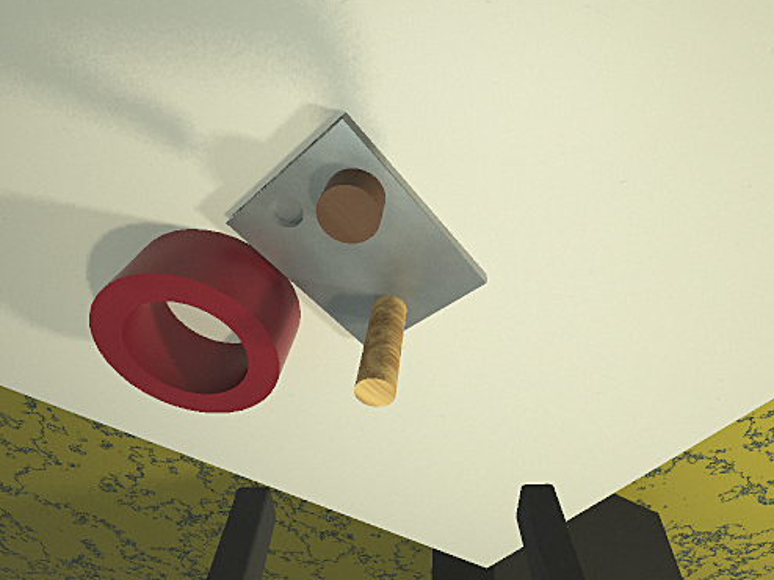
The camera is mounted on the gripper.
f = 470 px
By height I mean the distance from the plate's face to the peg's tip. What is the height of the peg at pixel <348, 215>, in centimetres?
2.1 centimeters

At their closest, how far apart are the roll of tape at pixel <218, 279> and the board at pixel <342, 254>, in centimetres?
0.5 centimeters

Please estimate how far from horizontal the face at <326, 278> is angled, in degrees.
0 degrees

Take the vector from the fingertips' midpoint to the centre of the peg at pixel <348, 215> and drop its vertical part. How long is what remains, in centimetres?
3.9 centimeters

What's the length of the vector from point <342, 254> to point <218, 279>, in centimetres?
7.0 centimeters

